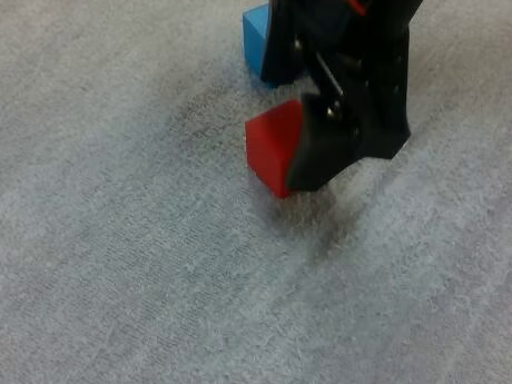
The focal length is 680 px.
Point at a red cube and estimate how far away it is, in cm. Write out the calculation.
Position in the image: (275, 147)
Endpoints: (273, 108), (273, 194)
Apparent size = 194 - 108 = 86 px
Physical size: about 5.2 cm
Distance = focal length * physical size / apparent size = 680 * 5.2 / 86 = 41.1 cm
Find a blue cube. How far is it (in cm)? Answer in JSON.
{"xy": [254, 37], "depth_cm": 46.8}
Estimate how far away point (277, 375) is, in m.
0.36
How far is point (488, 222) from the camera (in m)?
0.42
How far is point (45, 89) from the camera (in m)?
0.48
